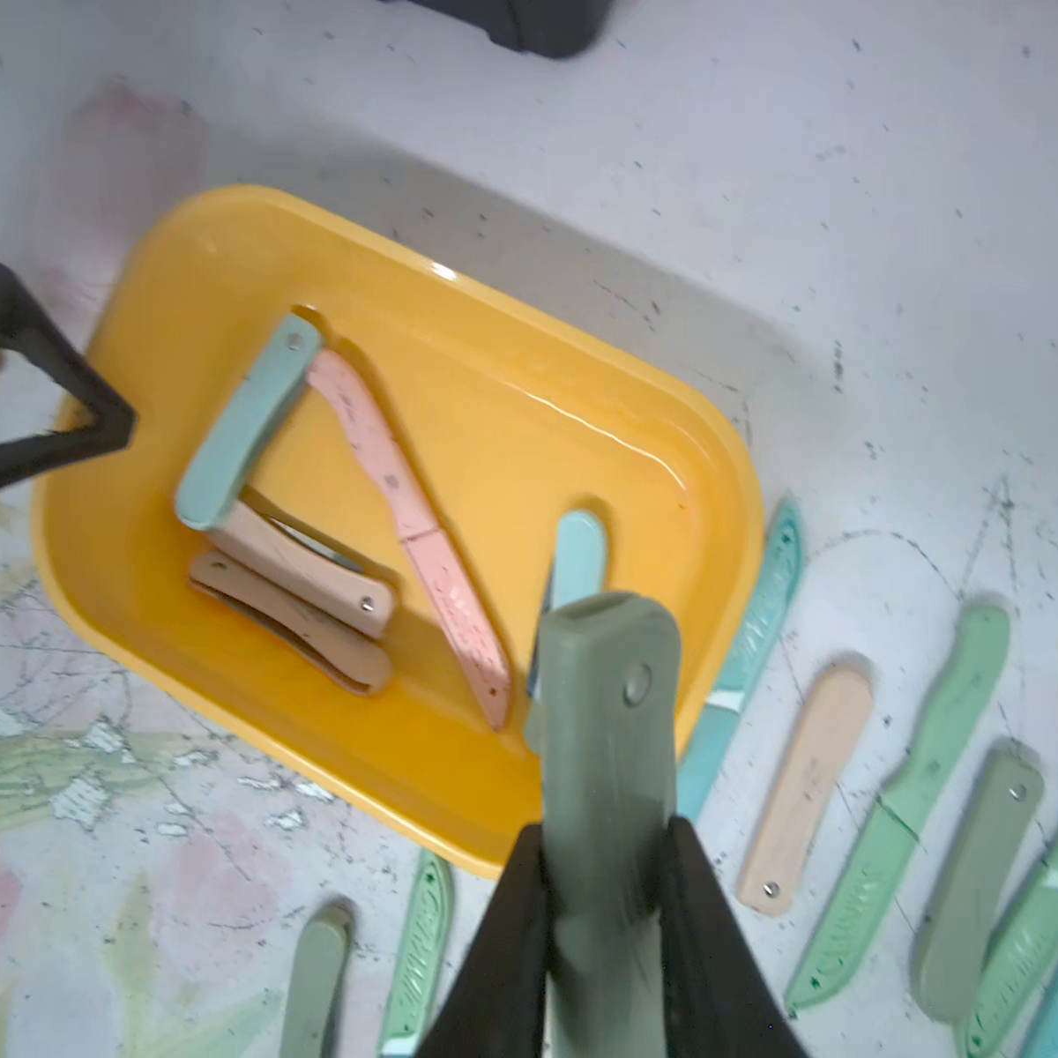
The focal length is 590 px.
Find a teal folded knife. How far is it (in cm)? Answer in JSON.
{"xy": [246, 426], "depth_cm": 25.7}
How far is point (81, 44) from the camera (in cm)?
28.9
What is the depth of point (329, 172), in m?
0.275
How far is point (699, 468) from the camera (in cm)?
24.8
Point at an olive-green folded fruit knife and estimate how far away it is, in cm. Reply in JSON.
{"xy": [608, 697], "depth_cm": 8.0}
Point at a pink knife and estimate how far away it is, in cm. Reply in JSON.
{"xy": [406, 514], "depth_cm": 25.5}
